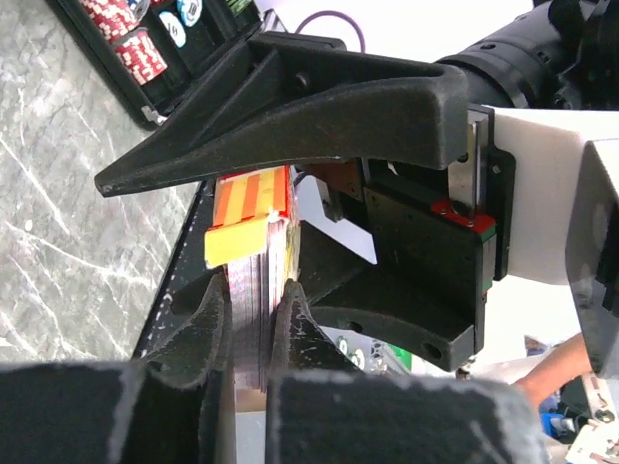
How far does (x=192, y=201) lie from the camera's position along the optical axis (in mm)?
489

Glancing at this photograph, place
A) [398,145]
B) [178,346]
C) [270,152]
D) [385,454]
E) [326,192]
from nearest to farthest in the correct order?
[385,454], [178,346], [398,145], [270,152], [326,192]

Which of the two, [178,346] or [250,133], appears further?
[250,133]

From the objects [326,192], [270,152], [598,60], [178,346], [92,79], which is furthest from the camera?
[92,79]

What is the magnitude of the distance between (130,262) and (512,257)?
0.345 meters

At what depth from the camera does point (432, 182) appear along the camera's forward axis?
143 mm

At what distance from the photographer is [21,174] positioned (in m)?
0.319

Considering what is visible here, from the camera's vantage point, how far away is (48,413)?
0.030 metres

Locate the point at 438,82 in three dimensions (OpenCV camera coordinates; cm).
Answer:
(2.8, -3.3, 9.6)

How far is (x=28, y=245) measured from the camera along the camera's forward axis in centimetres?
31.5

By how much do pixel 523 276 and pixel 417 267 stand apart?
0.035 m

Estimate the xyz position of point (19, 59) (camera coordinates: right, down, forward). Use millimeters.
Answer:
(-234, -139, 332)

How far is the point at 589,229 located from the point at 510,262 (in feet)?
0.147

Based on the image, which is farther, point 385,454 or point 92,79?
point 92,79

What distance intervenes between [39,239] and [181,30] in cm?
29.9

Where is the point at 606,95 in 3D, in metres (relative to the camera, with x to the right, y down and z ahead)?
(0.101, -0.046, 0.152)

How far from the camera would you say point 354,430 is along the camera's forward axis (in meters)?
0.031

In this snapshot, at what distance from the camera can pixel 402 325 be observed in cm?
16.1

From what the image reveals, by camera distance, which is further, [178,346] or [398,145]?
[398,145]

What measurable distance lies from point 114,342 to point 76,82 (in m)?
0.235

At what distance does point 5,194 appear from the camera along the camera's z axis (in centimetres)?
30.7

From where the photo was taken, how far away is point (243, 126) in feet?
0.426

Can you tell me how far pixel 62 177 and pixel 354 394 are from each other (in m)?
0.384
